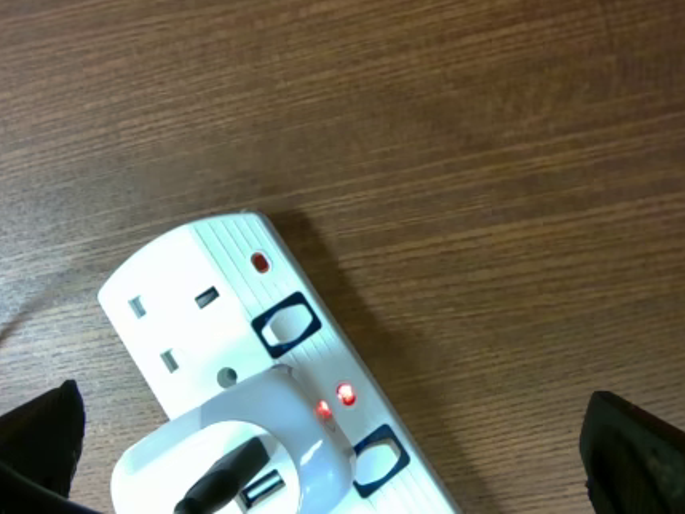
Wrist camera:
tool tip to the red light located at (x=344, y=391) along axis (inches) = 2.6
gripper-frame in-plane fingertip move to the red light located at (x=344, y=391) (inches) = 0.1 to the right, 2.1 down
